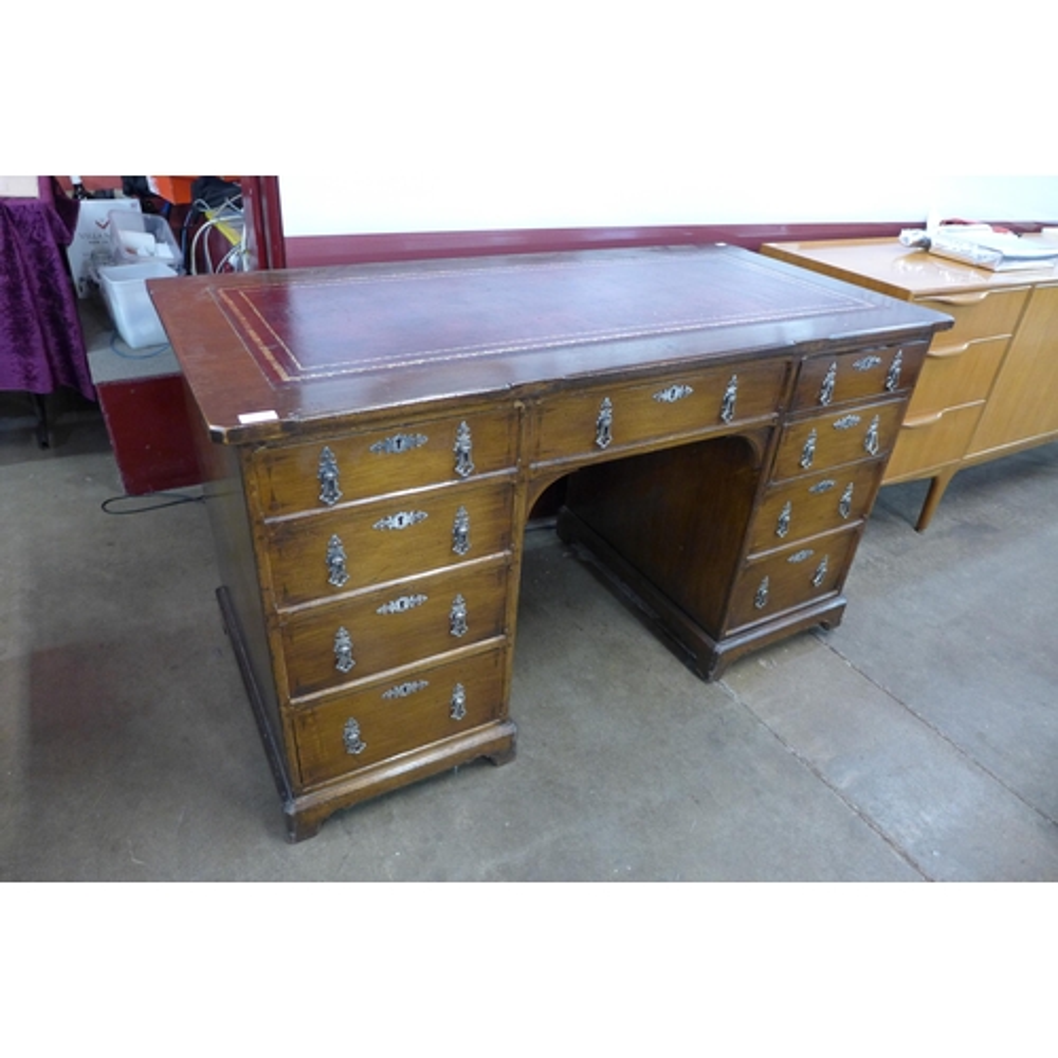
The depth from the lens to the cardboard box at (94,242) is 3.46m.
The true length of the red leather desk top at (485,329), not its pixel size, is 1.42m.
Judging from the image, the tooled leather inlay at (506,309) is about 1.22m long.
